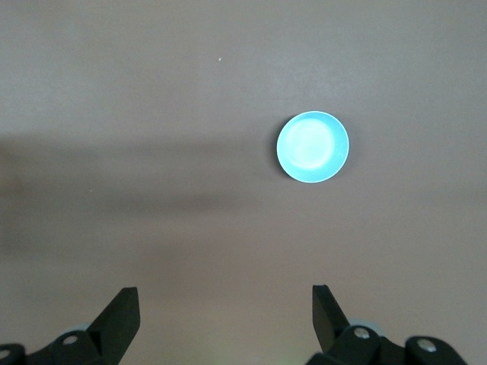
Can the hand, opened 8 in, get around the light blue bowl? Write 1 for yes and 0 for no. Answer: 1
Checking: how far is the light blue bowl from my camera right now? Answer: approximately 20.7 in
